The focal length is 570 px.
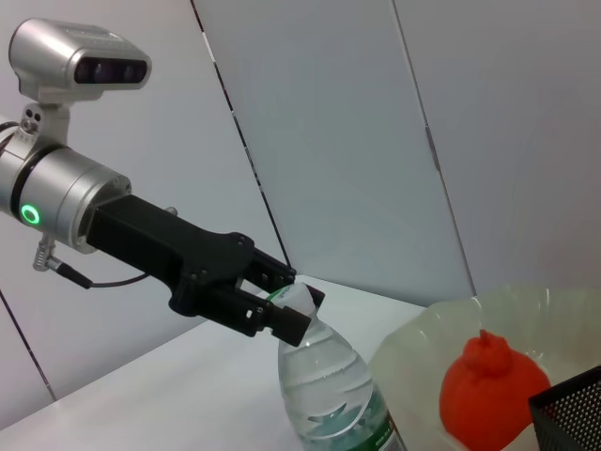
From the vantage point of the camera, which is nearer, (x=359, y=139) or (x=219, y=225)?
(x=359, y=139)

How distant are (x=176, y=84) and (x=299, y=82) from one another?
23.1 cm

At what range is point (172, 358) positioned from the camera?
31.60 inches

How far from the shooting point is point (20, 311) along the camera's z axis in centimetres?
80.0

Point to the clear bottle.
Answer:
[334, 390]

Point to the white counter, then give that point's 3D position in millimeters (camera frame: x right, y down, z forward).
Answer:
[141,409], at (-198, 219, 688)

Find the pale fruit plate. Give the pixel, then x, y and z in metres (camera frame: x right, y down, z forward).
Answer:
[451, 337], at (0.134, 0.103, 0.532)

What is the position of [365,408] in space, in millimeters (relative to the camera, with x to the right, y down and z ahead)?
(36, 112, 352)

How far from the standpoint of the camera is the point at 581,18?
1.323ft

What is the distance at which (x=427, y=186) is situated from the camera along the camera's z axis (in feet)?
2.001

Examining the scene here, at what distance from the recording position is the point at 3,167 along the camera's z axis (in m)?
0.348

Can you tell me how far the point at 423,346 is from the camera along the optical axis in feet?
1.718

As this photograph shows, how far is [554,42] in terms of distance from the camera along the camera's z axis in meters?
0.427

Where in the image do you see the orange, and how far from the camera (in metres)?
[489,380], 0.412 metres

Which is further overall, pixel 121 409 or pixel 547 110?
pixel 121 409

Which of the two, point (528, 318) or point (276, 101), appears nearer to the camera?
point (528, 318)

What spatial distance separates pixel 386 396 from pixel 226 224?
0.522 m

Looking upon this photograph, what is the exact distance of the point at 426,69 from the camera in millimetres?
542

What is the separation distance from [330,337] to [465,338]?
0.725 ft

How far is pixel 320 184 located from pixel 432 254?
20.4cm

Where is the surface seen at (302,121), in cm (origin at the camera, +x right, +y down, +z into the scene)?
(-0.5, -14.0, 75.5)

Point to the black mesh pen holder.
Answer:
[568,419]
